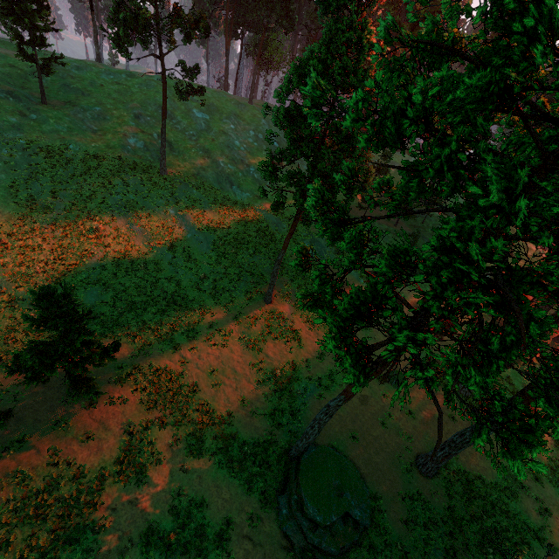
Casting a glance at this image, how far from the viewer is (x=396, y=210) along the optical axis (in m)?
8.68

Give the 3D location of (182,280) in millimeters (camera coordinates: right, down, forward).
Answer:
(-9533, 128, 27359)

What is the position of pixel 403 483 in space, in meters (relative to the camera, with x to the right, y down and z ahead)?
(8.50, 13.93, 19.09)

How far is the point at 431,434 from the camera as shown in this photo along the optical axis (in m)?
22.3

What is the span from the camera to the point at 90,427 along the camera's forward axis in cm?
1652

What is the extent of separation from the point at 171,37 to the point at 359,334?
103ft

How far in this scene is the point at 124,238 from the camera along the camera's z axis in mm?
27766

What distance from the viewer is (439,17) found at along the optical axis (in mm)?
7422

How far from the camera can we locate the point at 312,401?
72.7 ft

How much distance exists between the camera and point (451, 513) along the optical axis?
18.2m

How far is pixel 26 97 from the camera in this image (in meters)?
31.7

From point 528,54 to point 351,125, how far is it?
3829 millimetres

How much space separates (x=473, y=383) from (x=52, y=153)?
3899cm

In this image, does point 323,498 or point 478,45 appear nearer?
point 478,45

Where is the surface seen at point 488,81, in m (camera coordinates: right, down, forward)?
(4.41, -4.17, 5.89)

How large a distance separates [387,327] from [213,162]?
3889 cm

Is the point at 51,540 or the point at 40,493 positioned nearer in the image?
the point at 51,540

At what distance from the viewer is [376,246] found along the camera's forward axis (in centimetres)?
766

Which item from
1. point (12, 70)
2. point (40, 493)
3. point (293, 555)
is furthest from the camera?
point (12, 70)

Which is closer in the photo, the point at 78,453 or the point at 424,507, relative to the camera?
the point at 78,453

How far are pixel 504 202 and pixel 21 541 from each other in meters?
21.3

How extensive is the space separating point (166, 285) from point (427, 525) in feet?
85.8

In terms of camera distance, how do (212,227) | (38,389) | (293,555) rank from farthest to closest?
(212,227), (38,389), (293,555)
